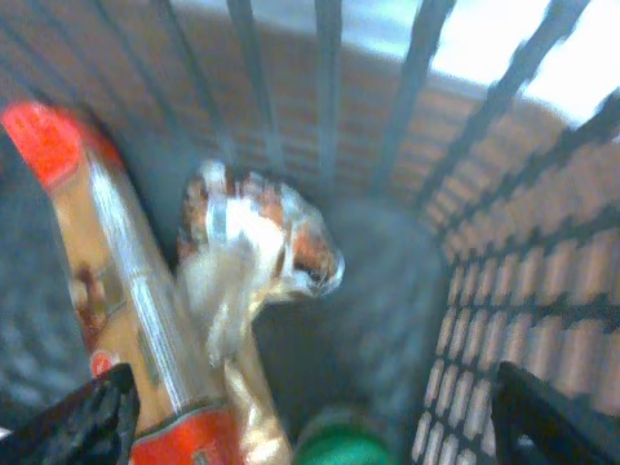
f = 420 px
Q1. quick check: the spot at x=83, y=426 or the spot at x=386, y=206 closer to cam?
A1. spot at x=83, y=426

Q2. the camera and the spot at x=180, y=237 less than 80cm apart?
A2. Yes

Q3. Check if the spot at x=162, y=364 is closer to camera than the spot at x=559, y=26.
A3. No

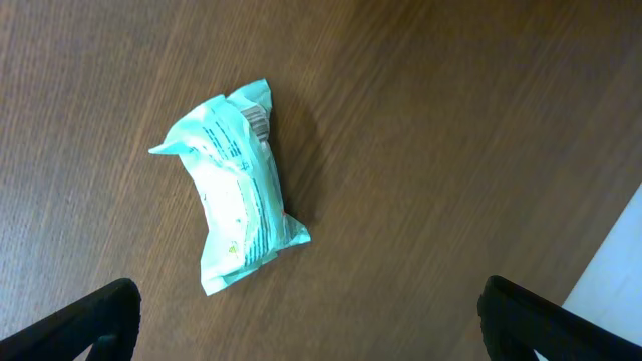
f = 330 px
Q4. quick check: the spot at x=19, y=98 or the spot at x=623, y=85 closer to cam?
A4. spot at x=19, y=98

Q5. the camera and the spot at x=359, y=303 less than 13cm apart?
A5. No

Q6. Check if the spot at x=89, y=105 is closer to camera than the spot at x=199, y=243.
A6. Yes

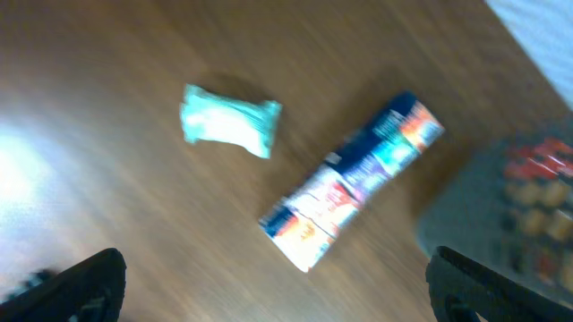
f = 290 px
Q7. the camera and the spot at x=21, y=143 less than 20cm apart?
A7. No

Q8. Check if the spot at x=261, y=90 is closer to camera than the spot at x=287, y=241.
A8. No

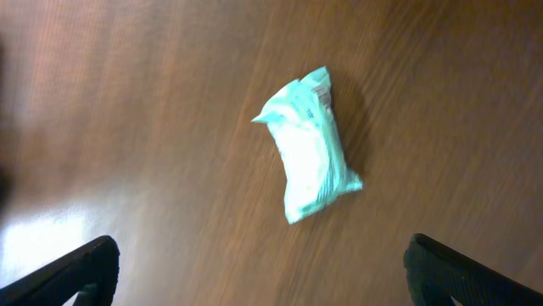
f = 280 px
Q9. the camera and the spot at x=155, y=280 less than 16cm apart?
A9. No

Q10. Check if the spot at x=64, y=122 is closer to camera than the spot at x=26, y=282.
A10. No

